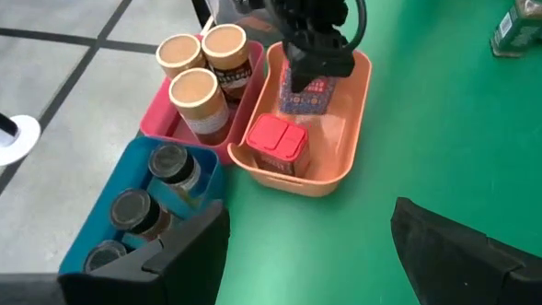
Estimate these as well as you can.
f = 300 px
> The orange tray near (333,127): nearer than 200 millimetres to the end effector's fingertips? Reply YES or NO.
NO
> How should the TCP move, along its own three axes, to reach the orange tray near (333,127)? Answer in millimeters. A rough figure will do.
right: 64 millimetres, down: 45 millimetres, forward: 334 millimetres
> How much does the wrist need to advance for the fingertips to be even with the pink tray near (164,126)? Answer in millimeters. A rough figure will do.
336 millimetres
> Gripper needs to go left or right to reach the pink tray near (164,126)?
left
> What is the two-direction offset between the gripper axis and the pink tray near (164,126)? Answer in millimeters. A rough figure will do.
left: 187 millimetres, down: 44 millimetres
